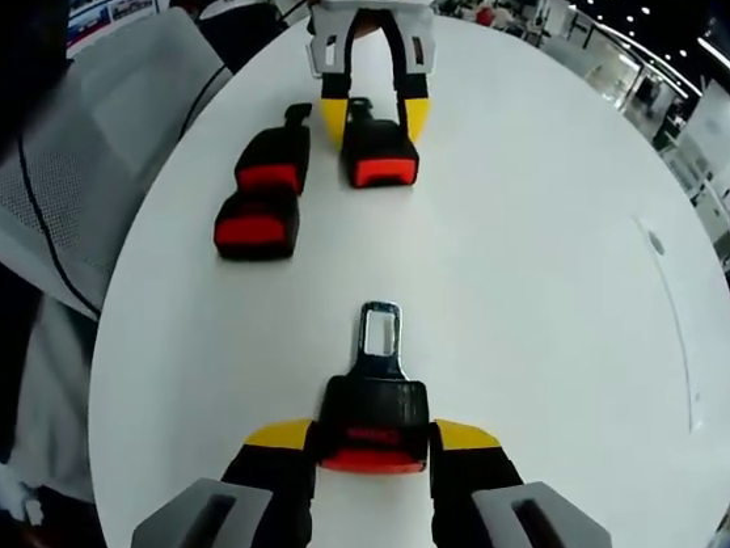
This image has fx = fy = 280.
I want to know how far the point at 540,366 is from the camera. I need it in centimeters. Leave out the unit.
15.2
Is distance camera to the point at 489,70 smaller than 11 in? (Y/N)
N.
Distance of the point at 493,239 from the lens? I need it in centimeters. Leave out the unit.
19.8
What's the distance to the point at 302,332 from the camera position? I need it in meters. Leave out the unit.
0.157
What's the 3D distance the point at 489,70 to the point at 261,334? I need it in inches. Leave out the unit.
24.8
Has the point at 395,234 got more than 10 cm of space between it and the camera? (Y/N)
Y.
